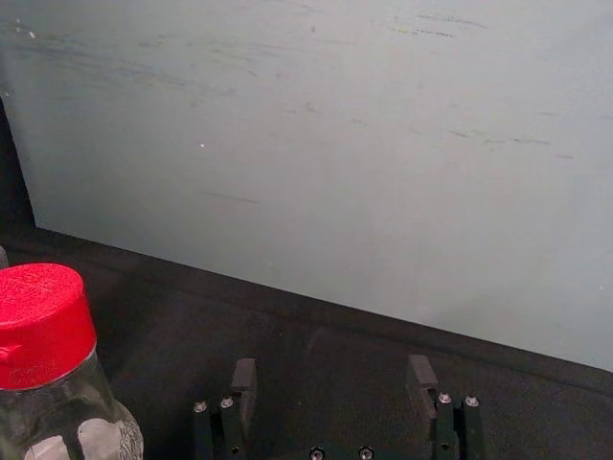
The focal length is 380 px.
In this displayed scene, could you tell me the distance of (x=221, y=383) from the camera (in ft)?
0.955

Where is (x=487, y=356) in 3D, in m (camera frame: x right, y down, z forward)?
(0.168, 0.116, 0.348)

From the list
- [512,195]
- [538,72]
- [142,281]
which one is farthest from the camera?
[512,195]

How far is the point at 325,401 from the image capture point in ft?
0.946

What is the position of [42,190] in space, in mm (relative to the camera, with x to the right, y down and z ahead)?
(-568, -88, 806)

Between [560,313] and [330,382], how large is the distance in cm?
54.3

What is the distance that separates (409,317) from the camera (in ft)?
2.391

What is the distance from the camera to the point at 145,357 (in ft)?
0.996

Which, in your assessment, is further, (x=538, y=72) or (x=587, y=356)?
(x=587, y=356)

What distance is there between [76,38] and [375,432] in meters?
0.748

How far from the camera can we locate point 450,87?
21.24 inches

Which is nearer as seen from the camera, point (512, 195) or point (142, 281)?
point (142, 281)

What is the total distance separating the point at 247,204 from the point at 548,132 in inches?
19.43

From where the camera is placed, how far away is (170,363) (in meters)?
0.302

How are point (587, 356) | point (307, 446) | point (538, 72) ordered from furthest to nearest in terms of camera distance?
point (587, 356)
point (538, 72)
point (307, 446)

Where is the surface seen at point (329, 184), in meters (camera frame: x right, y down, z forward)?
(0.042, -0.079, 0.649)

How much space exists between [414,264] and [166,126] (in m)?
0.508

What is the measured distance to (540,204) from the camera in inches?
22.67

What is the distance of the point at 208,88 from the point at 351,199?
304 mm

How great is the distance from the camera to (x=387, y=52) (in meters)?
0.540

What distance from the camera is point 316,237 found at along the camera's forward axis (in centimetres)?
70.0

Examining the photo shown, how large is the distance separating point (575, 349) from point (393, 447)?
0.584m

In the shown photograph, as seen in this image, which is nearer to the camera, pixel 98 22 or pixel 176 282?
pixel 176 282
